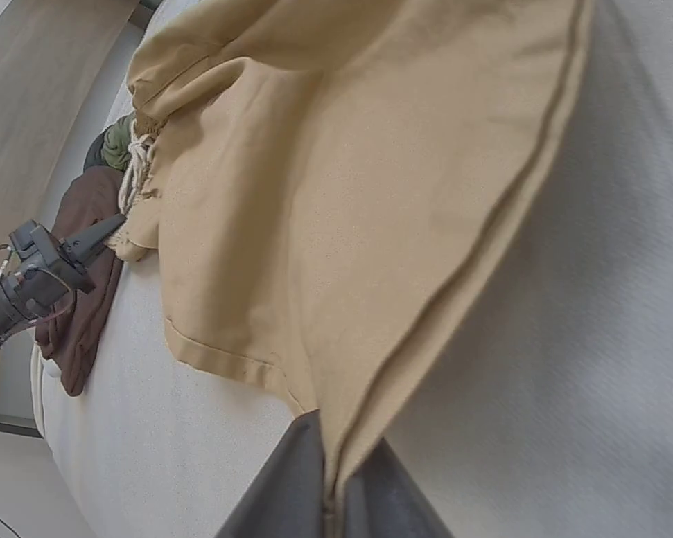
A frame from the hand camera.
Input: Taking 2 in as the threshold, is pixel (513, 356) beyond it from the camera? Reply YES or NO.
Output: YES
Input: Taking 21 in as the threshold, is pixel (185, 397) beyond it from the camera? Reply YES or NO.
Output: NO
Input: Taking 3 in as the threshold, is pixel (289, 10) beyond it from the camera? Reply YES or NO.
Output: YES
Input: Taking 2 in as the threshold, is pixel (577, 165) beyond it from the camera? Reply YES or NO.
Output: YES
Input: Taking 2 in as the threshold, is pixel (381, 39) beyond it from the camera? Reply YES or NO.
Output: YES
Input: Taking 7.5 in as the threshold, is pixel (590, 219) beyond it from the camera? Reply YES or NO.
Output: NO
